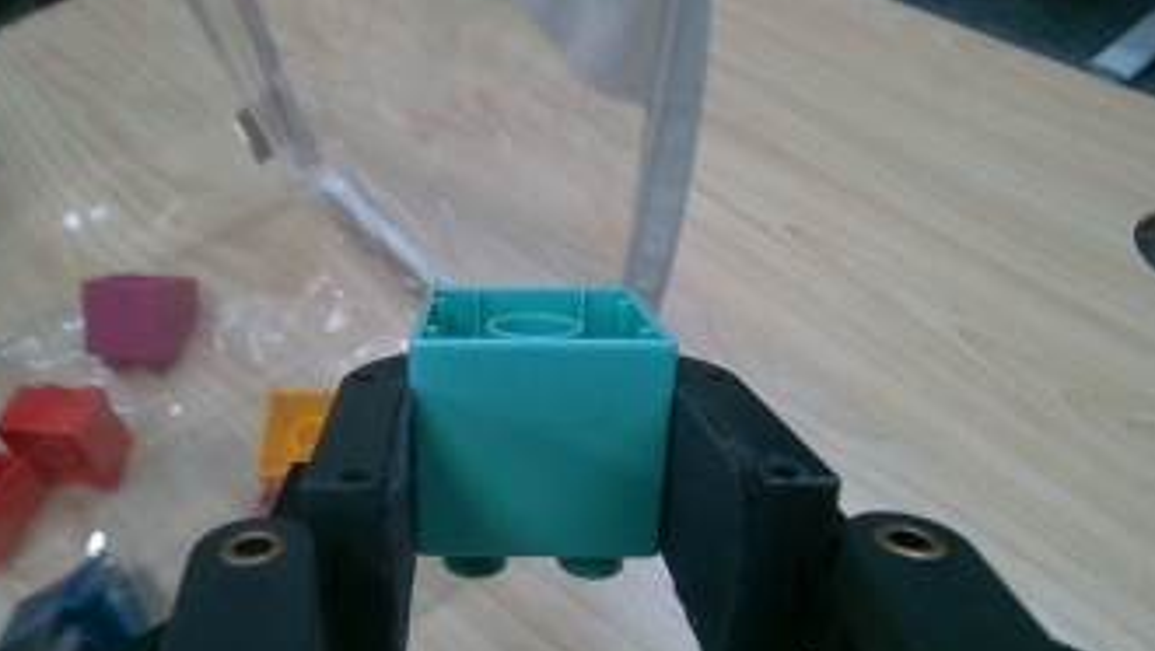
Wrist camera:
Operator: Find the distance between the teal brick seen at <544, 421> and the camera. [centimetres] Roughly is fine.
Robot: 9 centimetres
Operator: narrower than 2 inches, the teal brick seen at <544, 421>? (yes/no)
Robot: yes
